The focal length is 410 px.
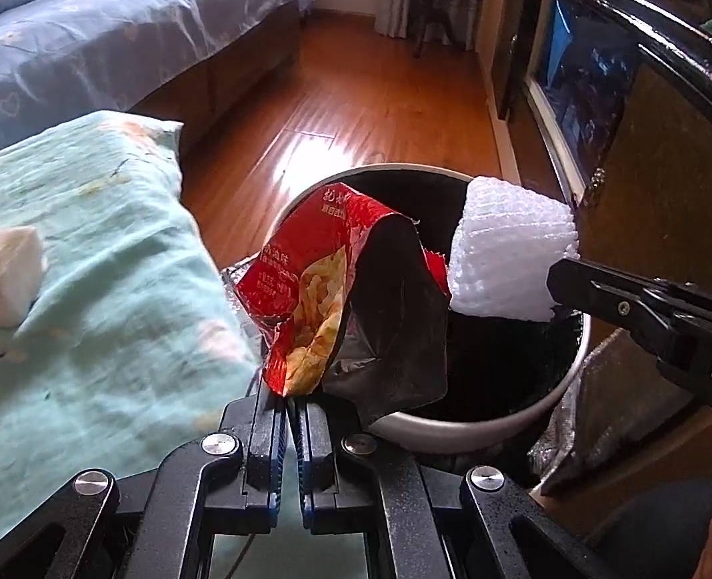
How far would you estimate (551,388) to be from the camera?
195 mm

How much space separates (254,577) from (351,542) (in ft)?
0.112

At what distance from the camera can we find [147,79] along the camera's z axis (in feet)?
2.169

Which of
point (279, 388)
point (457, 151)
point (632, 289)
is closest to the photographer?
point (279, 388)

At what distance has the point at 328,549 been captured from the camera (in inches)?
4.58

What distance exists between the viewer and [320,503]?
70 mm

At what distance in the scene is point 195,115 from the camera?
0.926 metres

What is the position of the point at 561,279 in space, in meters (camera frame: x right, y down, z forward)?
(0.085, -0.003, 0.153)

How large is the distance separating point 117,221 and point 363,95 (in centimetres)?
138.6

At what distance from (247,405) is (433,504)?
0.165 feet

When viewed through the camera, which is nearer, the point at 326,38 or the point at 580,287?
the point at 580,287

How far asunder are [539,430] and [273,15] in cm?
144.0

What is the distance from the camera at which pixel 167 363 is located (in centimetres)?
15.1

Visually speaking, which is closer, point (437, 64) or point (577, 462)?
point (577, 462)

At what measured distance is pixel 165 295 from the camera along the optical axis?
17.2 cm

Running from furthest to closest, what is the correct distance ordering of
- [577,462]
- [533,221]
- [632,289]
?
[577,462], [533,221], [632,289]

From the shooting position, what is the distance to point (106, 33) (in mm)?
514

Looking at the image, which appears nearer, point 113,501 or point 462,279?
point 113,501

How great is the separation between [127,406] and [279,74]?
1626mm

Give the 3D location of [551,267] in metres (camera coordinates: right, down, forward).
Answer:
(0.082, -0.008, 0.158)

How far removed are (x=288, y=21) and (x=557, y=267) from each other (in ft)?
5.176

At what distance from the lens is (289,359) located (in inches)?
4.08

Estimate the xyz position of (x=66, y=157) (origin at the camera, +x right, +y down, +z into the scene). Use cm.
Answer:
(-20.9, -9.5, 23.5)
